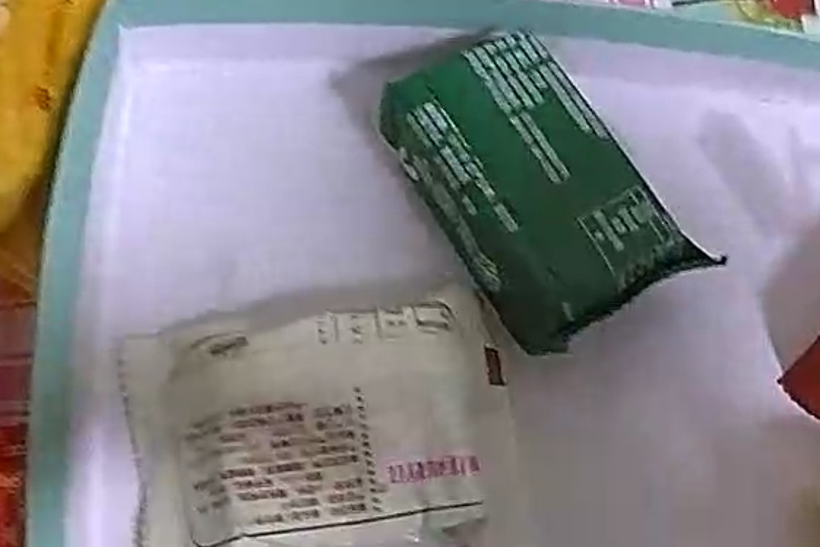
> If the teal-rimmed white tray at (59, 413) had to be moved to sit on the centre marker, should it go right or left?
right
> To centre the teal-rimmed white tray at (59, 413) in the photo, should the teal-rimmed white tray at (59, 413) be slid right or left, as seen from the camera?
right
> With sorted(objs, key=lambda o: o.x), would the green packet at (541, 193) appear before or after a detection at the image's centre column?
after
